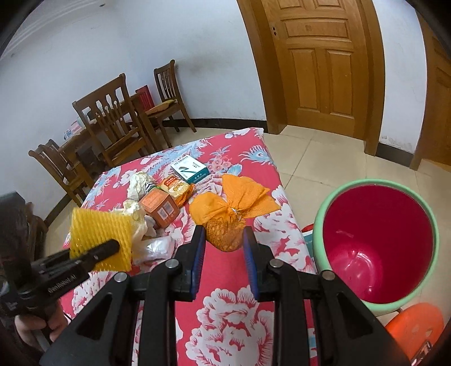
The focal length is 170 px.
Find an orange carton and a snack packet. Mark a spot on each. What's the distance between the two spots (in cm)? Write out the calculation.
Orange carton: pixel (159, 207), depth ≈ 25.4 cm
Snack packet: pixel (175, 186), depth ≈ 31.5 cm
Difference in the image plane ≈ 3.4 cm
Depth difference = 31.5 − 25.4 = 6.1 cm
Distance = √(difference in the image plane² + depth difference²) = √(3.4² + 6.1²) = 7.0 cm
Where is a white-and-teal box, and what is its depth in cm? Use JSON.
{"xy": [190, 169], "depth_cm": 34.7}
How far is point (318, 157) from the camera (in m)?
1.113
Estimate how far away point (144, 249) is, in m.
0.218
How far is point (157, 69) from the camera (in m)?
1.601
